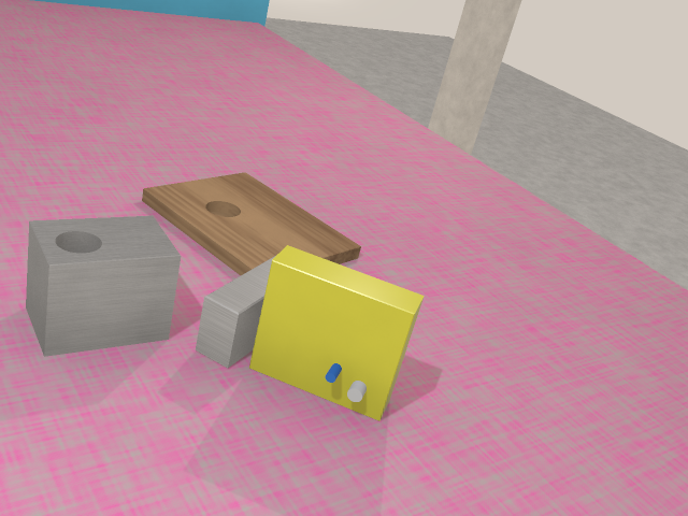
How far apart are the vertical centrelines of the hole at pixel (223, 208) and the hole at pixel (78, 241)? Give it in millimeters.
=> Approx. 171 millimeters.
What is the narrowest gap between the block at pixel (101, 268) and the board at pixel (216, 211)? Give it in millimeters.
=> Approx. 69 millimeters.
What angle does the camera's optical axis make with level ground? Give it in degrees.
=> Approx. 27 degrees.
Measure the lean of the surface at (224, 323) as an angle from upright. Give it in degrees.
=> Approx. 0 degrees.
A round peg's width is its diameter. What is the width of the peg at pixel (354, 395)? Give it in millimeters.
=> Approx. 8 millimeters.
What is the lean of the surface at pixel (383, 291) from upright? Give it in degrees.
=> Approx. 90 degrees.
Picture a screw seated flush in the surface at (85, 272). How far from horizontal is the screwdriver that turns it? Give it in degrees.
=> Approx. 0 degrees.
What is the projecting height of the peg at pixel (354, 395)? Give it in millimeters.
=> Approx. 8 millimeters.
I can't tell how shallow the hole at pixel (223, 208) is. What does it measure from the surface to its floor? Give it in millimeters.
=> Approx. 9 millimeters.
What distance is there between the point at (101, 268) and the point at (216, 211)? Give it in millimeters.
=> Approx. 196 millimeters.
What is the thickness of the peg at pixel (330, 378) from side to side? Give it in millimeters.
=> Approx. 6 millimeters.
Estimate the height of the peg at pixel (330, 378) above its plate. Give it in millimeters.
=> Approx. 10 millimeters.
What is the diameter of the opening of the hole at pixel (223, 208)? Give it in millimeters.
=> Approx. 25 millimeters.
